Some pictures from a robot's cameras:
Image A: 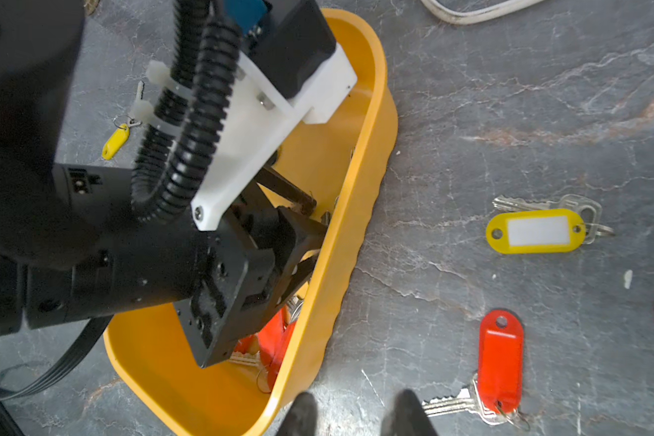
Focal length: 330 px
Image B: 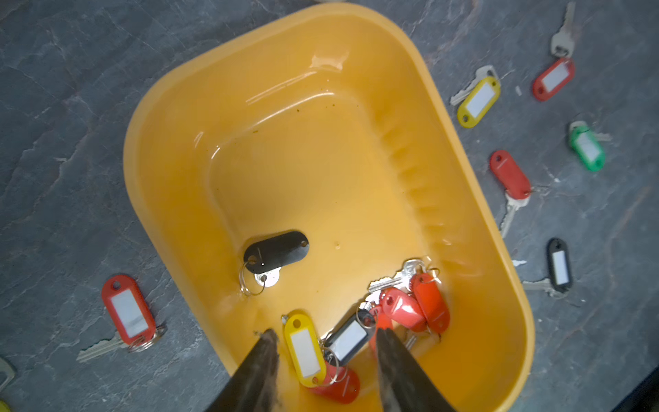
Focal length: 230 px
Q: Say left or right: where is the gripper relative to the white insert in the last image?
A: right
